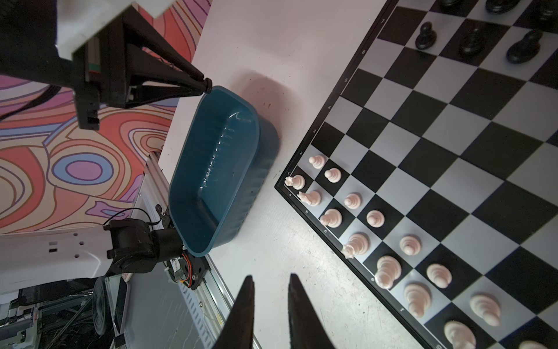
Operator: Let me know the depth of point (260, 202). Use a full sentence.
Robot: In this image, the depth of point (260, 202) is roughly 324mm.
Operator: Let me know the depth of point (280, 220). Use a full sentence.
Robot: In this image, the depth of point (280, 220) is roughly 296mm.
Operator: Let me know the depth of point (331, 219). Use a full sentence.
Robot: In this image, the depth of point (331, 219) is roughly 211mm.
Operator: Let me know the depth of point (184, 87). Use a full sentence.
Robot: In this image, the depth of point (184, 87) is roughly 201mm.
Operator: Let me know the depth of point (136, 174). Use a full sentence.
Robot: In this image, the depth of point (136, 174) is roughly 624mm.
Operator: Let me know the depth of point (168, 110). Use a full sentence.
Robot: In this image, the depth of point (168, 110) is roughly 585mm.
